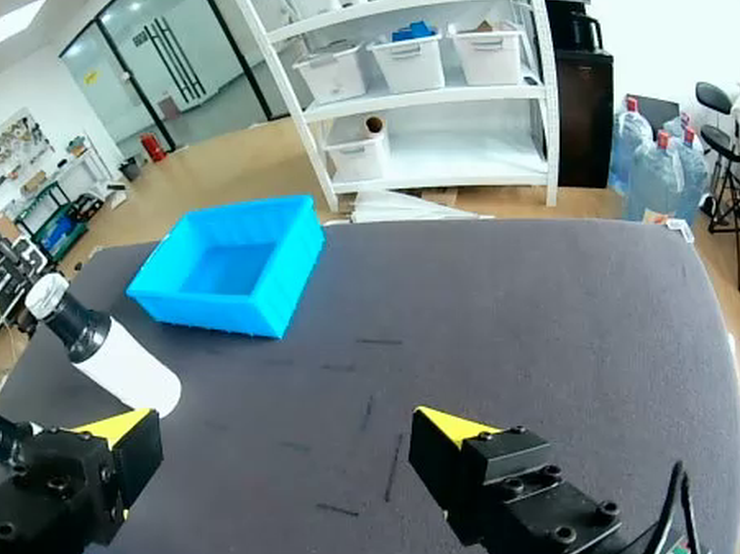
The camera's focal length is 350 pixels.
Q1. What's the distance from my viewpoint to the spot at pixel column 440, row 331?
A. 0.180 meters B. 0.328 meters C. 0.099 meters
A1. B

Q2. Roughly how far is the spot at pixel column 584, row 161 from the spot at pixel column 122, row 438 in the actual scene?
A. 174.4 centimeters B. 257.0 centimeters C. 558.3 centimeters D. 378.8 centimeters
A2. A

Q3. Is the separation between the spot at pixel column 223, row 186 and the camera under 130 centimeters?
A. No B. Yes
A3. A

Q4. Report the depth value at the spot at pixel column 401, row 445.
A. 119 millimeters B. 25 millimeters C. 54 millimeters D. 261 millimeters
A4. D

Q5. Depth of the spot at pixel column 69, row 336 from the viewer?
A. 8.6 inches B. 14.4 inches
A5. A

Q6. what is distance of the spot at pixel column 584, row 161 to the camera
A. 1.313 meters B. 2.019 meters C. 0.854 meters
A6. A

